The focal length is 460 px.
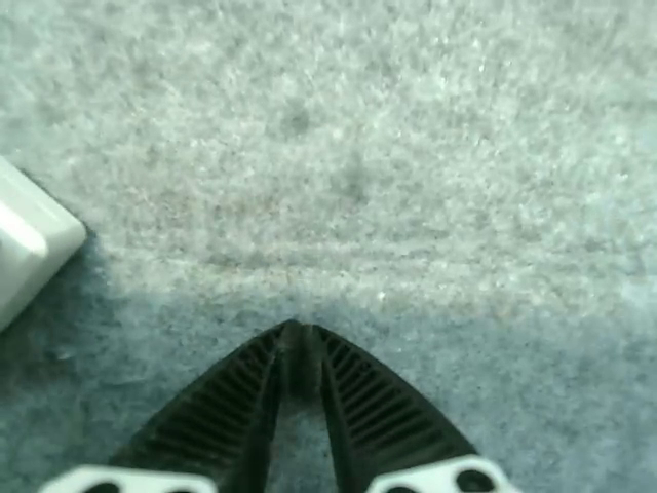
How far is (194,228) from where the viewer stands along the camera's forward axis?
0.115 metres

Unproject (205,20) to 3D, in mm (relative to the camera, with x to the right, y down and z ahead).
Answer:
(-32, -54, 110)

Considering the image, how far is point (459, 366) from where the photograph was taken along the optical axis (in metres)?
0.119

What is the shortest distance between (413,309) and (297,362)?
32mm

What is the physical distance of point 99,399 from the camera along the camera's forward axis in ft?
0.392

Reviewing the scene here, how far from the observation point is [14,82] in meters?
0.111

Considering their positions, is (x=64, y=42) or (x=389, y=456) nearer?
(x=389, y=456)

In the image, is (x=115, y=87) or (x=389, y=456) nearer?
(x=389, y=456)

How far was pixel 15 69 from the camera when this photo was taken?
0.111m

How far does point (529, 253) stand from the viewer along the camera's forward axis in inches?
4.58

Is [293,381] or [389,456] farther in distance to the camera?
[293,381]

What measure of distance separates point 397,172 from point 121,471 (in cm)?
8.3

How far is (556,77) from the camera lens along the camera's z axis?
111mm

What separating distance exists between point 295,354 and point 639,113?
0.102m

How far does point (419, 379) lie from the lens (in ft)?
0.392

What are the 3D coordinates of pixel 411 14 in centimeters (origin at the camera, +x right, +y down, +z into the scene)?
(1.7, -5.5, 10.9)

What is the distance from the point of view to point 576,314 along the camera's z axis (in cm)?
11.8

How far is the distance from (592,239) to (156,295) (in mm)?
110

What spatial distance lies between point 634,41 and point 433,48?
4.8 cm

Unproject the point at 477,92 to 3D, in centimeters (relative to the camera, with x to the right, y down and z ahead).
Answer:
(3.3, -3.7, 11.1)

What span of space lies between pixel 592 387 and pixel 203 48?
0.129 m
